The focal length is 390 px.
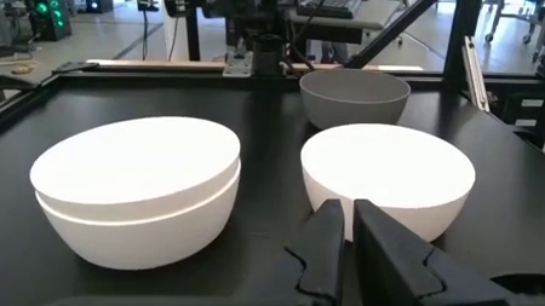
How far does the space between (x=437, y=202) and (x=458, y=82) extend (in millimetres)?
504

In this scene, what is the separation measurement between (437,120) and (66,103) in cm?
57.2

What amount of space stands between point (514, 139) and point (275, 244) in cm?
39.8

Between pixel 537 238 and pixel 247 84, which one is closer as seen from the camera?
pixel 537 238

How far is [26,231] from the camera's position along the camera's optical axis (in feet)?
1.19

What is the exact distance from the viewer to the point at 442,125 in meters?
0.56

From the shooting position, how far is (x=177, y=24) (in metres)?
1.83

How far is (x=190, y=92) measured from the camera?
677mm

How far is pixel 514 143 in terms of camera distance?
0.51 meters

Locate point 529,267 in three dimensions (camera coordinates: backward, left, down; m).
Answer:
(-0.304, -0.214, 0.096)

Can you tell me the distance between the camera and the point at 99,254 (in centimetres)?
29.7

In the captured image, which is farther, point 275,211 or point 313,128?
point 313,128

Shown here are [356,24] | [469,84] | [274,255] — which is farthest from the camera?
[356,24]

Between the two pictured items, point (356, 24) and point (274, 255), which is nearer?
point (274, 255)

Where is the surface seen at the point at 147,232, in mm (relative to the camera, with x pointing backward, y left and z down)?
(-282, 86, 56)

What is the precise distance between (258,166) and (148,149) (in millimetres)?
125

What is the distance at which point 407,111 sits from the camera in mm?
613

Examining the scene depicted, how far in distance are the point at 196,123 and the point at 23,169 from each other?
0.705 feet

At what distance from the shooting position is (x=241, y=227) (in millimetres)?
359

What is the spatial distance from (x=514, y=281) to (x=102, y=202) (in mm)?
268

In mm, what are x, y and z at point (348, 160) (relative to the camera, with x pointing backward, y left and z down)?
(-415, -82, 8)

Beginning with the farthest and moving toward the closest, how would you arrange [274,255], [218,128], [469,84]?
[469,84] > [218,128] > [274,255]

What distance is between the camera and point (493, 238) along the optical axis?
0.34m
